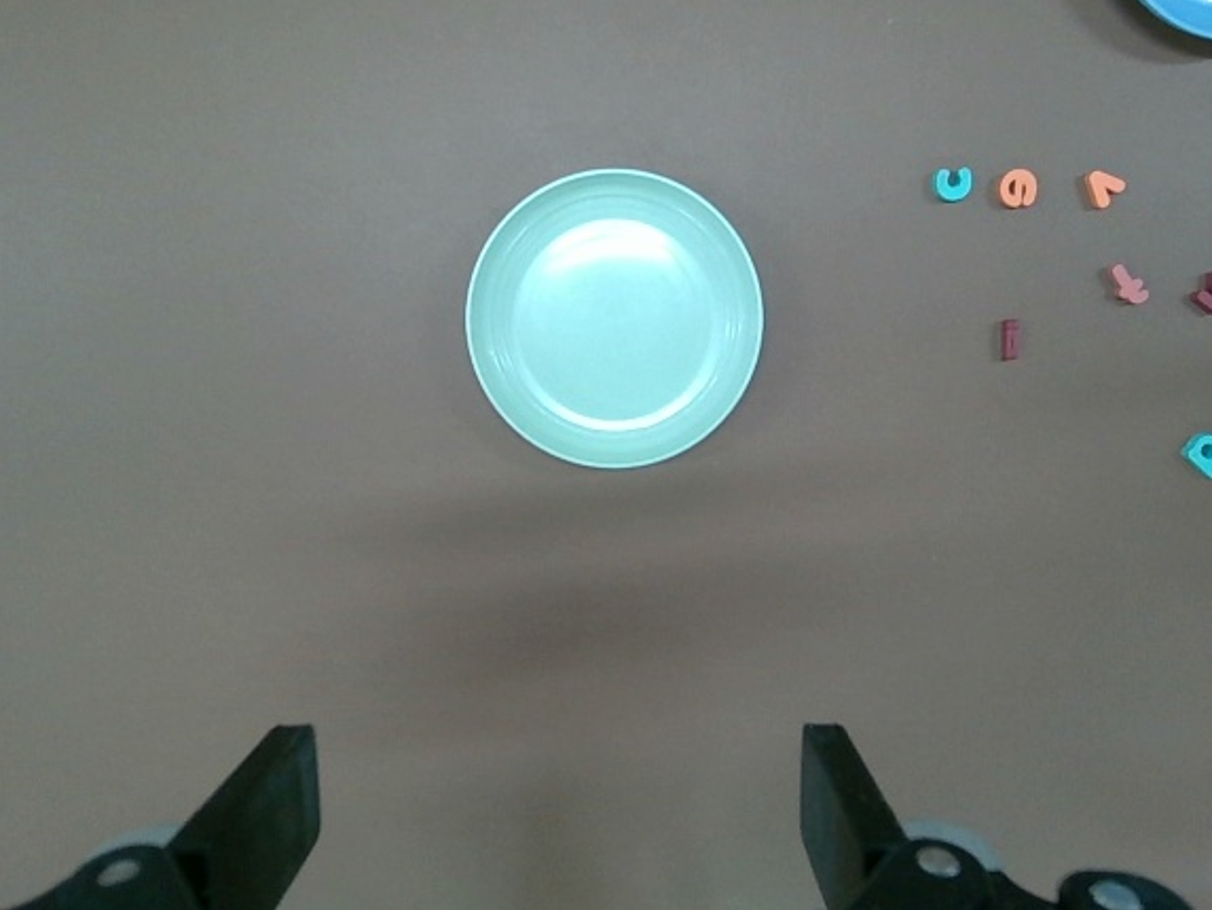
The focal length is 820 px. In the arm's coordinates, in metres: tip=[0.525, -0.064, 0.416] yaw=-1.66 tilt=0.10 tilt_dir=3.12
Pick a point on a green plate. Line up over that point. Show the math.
Green plate: at (614, 301)
Where the gripper would land: (595, 411)
Gap right in the image ≈ 0.014 m
Gap up in the image ≈ 0.076 m
Image right, in the arm's axes = (cos(yaw), sin(yaw)) = (cos(-1.66), sin(-1.66)) = (-0.089, -0.996)
Image up, in the arm's axes = (-sin(yaw), cos(yaw)) = (0.996, -0.089)
Move = gap right · image right + gap up · image up = 0.014 · (-0.089, -0.996) + 0.076 · (0.996, -0.089) = (0.074, -0.021) m
New position = tip + move = (0.525, -0.064) + (0.074, -0.021) = (0.599, -0.085) m
Length of the move = √(0.074² + (-0.021)²) = 0.077 m
Lined up already (within 0.02 m)? 0.077 ≥ 0.02, so no
